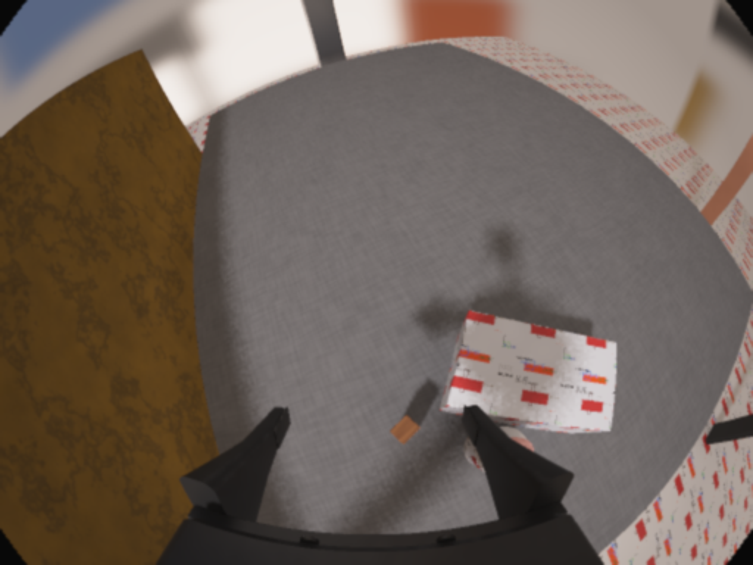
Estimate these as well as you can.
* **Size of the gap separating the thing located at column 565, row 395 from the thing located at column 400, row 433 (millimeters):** 29mm
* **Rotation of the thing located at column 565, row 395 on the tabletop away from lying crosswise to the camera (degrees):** 18 degrees
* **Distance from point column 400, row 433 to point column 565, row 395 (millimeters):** 156mm
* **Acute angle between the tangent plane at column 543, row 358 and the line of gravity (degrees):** 90 degrees
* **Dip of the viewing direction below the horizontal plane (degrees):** 60 degrees
